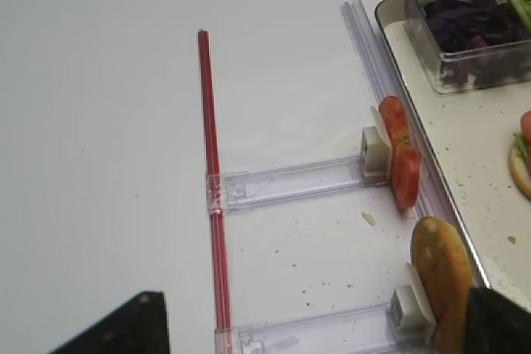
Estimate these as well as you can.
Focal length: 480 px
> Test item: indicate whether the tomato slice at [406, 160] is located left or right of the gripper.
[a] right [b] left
[a] right
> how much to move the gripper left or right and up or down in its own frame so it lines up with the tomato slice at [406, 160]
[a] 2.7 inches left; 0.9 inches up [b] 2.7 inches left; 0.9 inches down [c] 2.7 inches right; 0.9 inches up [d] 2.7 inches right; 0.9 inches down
[d] 2.7 inches right; 0.9 inches down
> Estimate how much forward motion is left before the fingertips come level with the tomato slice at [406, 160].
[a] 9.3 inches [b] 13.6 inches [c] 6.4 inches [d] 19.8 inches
[a] 9.3 inches
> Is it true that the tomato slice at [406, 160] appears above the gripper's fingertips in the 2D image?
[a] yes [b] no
[a] yes
